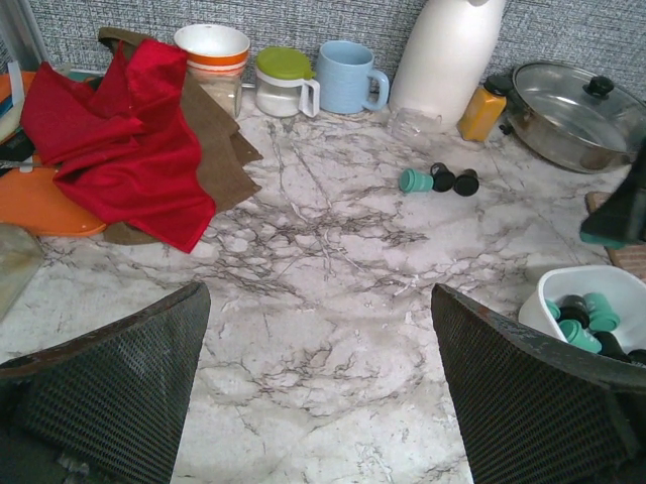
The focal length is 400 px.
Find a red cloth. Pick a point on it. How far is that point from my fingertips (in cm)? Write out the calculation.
Where the fingertips would meet: pixel (305, 291), depth ≈ 15.0 cm
Red cloth: pixel (126, 148), depth ≈ 47.3 cm
Forward = object depth - fingertip depth = 47.3 - 15.0 = 32.3 cm
Right of the fingertips ≈ -23.0 cm
Down from the fingertips ≈ -13.2 cm
Distance = sqrt(forward^2 + right^2 + down^2) = sqrt(32.3^2 + (-23.0)^2 + (-13.2)^2) = 41.8 cm
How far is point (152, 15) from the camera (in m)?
0.634
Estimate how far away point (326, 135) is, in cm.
64.1
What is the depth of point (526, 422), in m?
0.078
